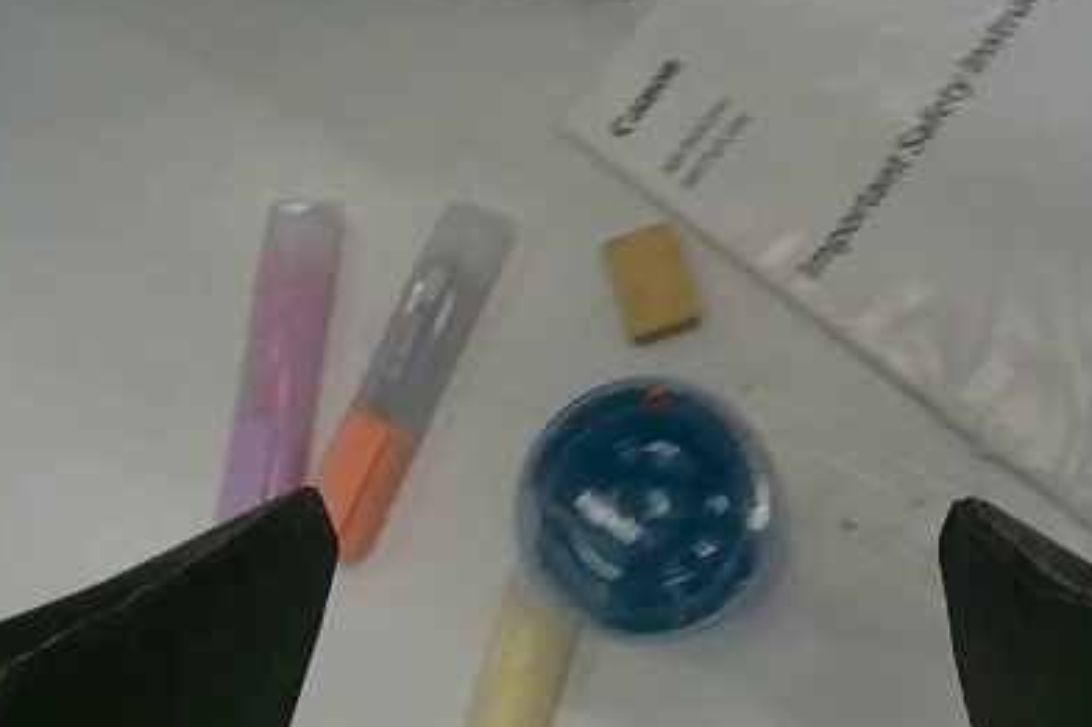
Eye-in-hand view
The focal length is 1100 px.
After a horizontal flip of the picture, would the pink cylindrical plastic highlighter seen at (305, 232) sit further to the right or left than the blue jar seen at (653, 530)?
A) right
B) left
=> A) right
Suppose a robot labels objects in order along a horizontal pass, and the blue jar gets an earlier label than the pink cylindrical plastic highlighter seen at (305, 232). Did it start at the right or left?
A) right
B) left
=> A) right
Which vertical rule-of-thirds line is the orange cylindrical plastic highlighter seen at (366, 460) nearer to: right or left?
A) right
B) left
=> B) left
Would a person facing the camera need to reach to their right to get the orange cylindrical plastic highlighter seen at (366, 460)?
A) yes
B) no
=> A) yes
